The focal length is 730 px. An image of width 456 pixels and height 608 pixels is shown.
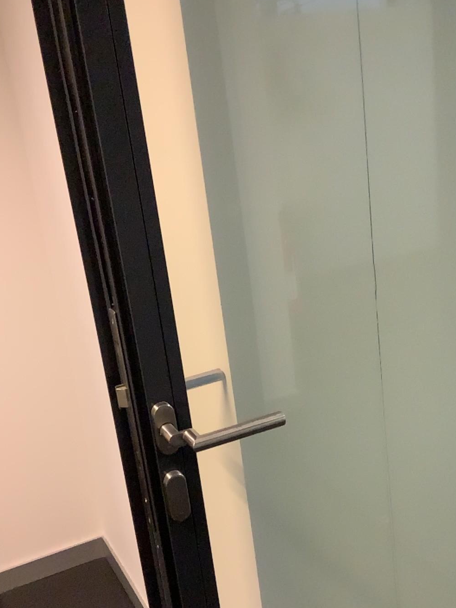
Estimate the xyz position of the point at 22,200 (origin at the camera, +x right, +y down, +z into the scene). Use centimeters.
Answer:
(-63, -32, 227)

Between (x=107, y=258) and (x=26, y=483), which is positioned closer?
(x=107, y=258)

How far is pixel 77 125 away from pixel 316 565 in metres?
0.83

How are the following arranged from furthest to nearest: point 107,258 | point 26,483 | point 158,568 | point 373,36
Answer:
point 26,483
point 373,36
point 158,568
point 107,258

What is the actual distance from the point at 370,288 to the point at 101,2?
2.01ft

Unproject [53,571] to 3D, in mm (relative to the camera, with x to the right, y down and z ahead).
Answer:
(-617, 946, 2522)

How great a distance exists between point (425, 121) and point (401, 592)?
2.82 ft

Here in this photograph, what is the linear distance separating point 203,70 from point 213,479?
619mm

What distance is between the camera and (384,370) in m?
1.24

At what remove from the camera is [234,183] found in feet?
3.50

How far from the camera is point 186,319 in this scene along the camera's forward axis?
119cm

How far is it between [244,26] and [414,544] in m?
0.95

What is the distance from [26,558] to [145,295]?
1.94 meters

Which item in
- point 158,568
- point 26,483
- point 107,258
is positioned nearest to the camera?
point 107,258

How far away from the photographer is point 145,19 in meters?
1.09

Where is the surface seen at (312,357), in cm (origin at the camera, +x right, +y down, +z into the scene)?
(14, 9, 117)

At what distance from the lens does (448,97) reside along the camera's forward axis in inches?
47.1

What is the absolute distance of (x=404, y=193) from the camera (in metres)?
1.19

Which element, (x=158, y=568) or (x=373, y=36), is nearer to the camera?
(x=158, y=568)

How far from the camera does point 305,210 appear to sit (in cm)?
112

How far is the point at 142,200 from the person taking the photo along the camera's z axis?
89 centimetres

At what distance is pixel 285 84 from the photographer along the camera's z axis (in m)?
1.07

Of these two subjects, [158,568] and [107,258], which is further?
[158,568]
